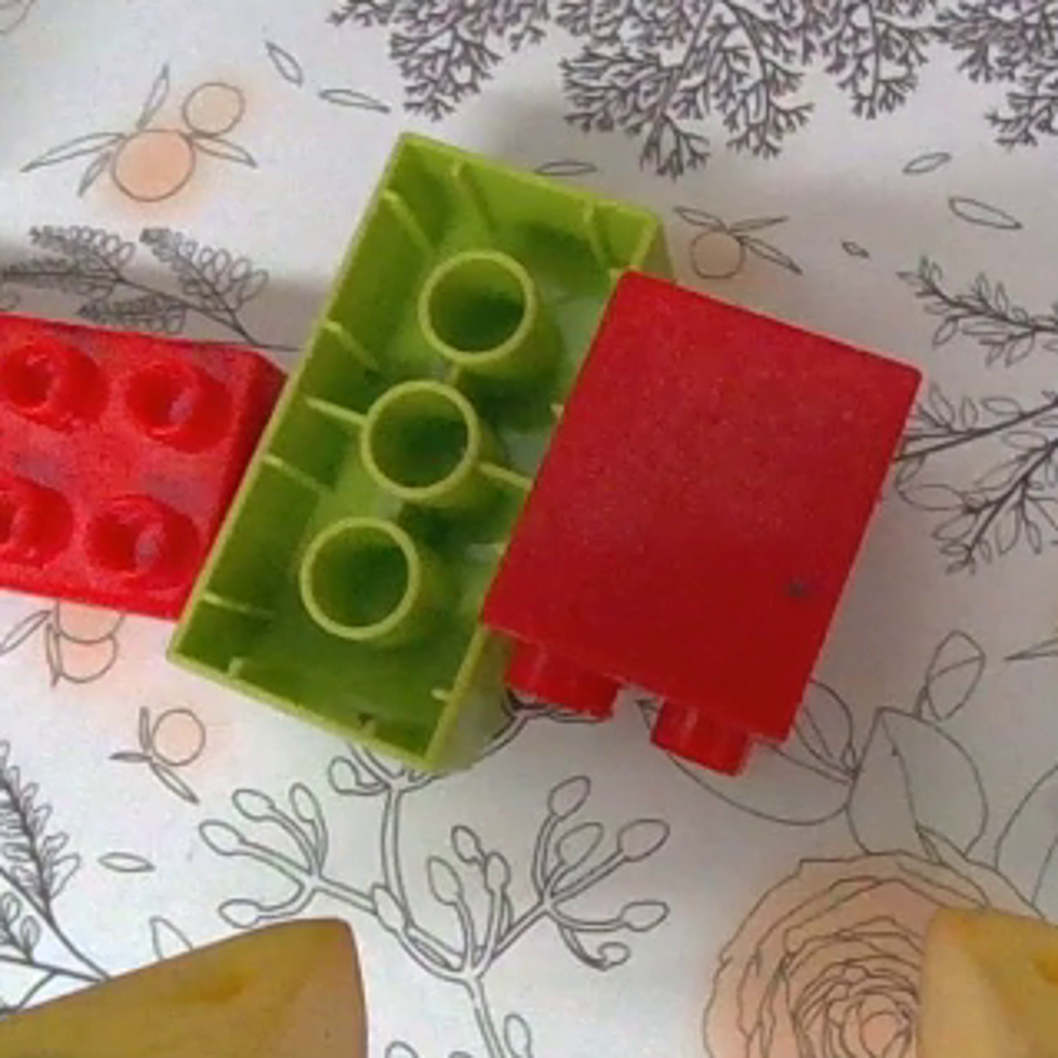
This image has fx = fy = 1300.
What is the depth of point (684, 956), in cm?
14.6
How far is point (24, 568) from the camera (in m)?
0.147
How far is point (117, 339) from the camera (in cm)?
14.7
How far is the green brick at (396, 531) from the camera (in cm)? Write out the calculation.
Real span ≈ 6.3 cm
Endpoints: (318, 721), (541, 181)
Span in pixels = √((541 - 318)² + (721 - 181)²) = 584 px
Depth = focal length × real span / span in pixels = 1300 × 6.3 / 584 = 14.0 cm
